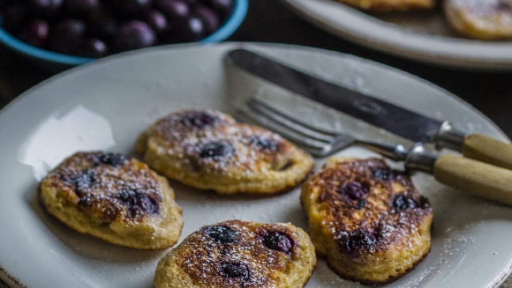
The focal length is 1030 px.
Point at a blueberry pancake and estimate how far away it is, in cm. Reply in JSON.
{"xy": [222, 153], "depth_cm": 45.5}
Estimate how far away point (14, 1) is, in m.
0.579
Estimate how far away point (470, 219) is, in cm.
43.9
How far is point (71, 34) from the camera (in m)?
0.553
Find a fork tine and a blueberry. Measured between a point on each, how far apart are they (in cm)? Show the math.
Fork tine: pixel (282, 130), depth ≈ 49.8 cm
Blueberry: pixel (139, 203), depth ≈ 42.3 cm
Offset in the image plane ≈ 6.5 cm
Depth offset = 49.8 - 42.3 = 7.5 cm
Distance = √(offset in the image plane² + depth offset²) = √(6.5² + 7.5²) = 9.9 cm
